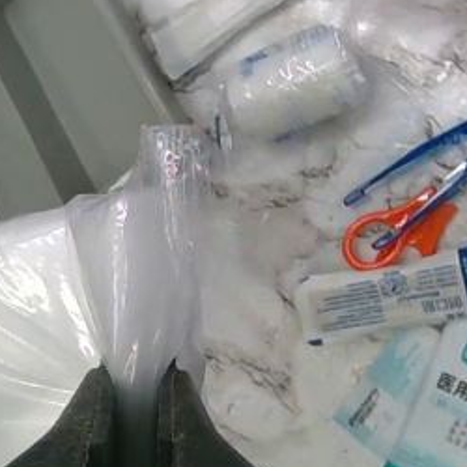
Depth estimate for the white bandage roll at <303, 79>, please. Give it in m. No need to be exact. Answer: 0.30 m.
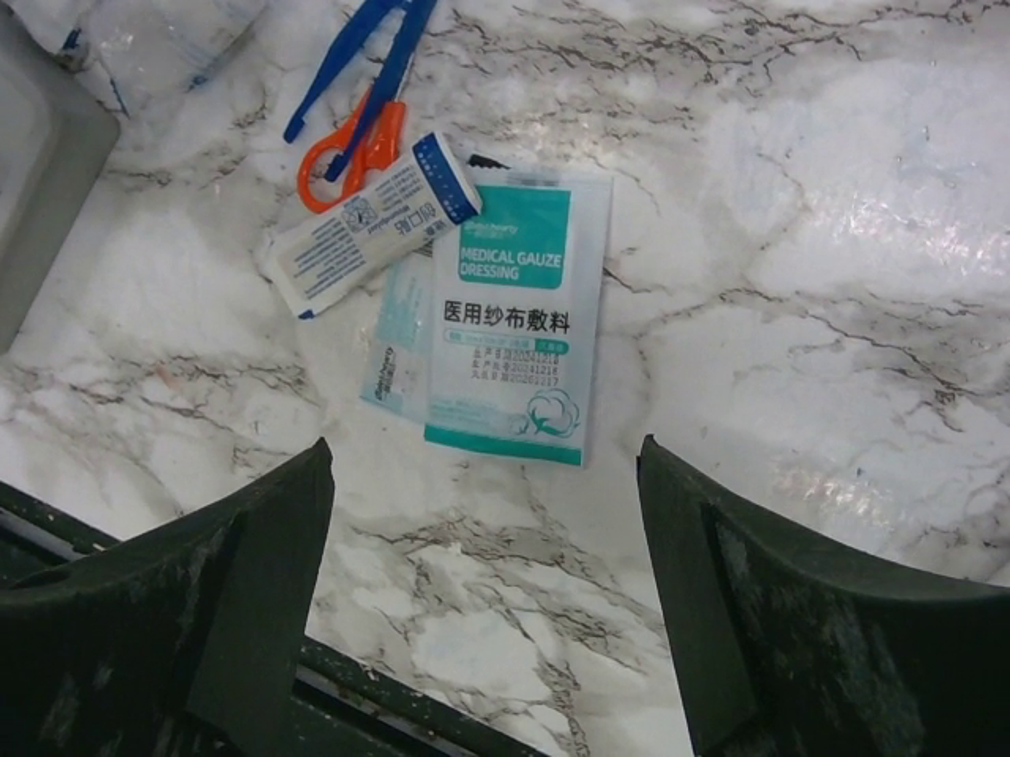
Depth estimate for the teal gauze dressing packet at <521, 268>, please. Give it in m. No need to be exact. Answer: 0.20 m.
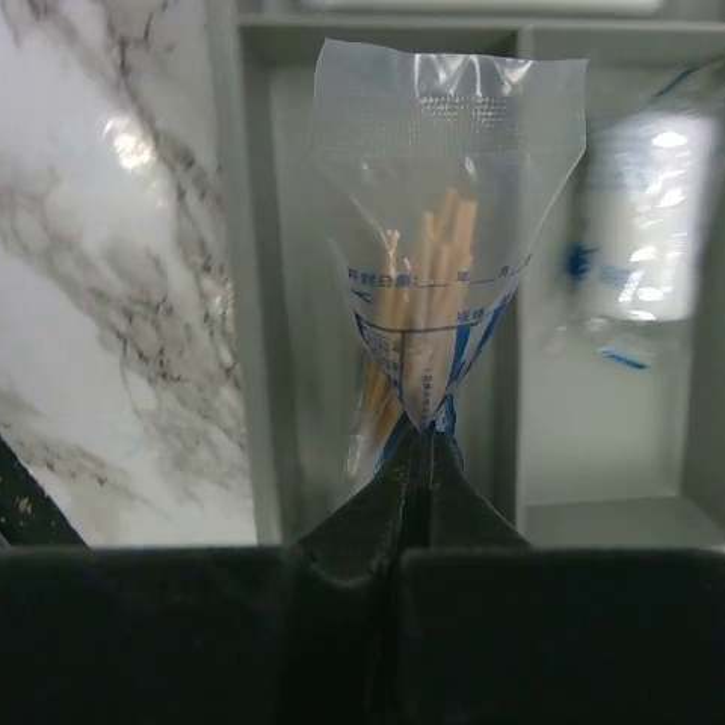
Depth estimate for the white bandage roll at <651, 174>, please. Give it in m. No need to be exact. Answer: 0.15 m.
